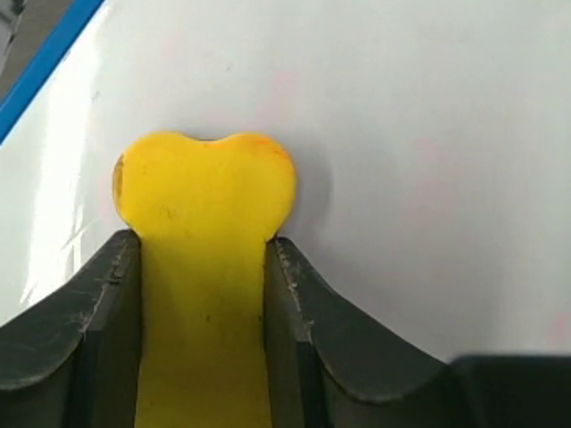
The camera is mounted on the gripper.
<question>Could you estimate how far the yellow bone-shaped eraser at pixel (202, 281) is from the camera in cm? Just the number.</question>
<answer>13.3</answer>
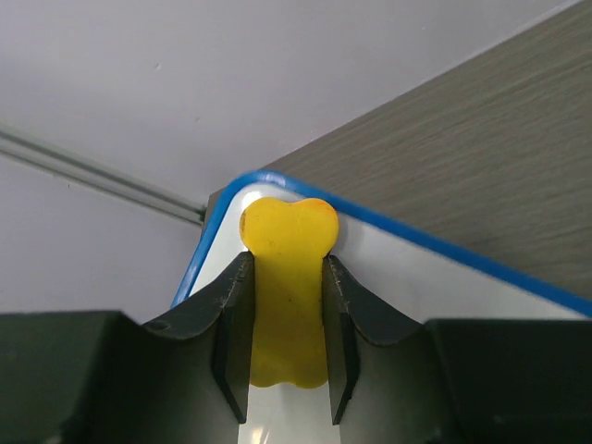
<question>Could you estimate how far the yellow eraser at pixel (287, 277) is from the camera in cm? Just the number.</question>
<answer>13.3</answer>
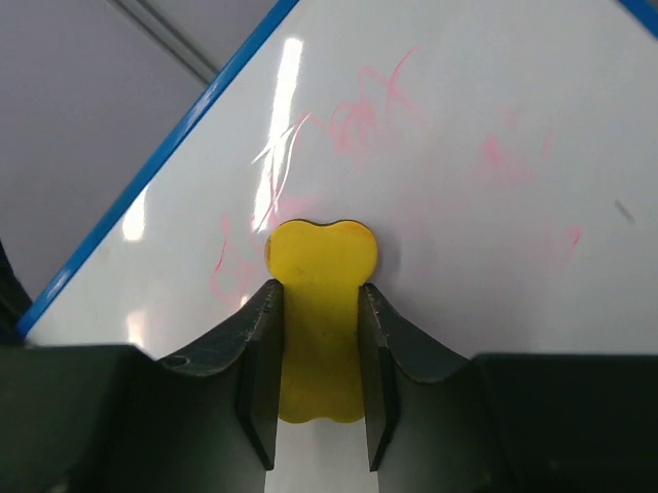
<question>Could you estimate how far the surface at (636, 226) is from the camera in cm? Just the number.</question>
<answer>13.9</answer>
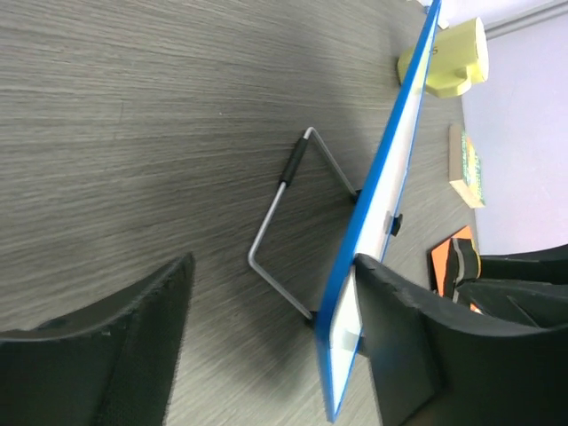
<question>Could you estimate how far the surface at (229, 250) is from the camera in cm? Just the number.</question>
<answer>25.0</answer>
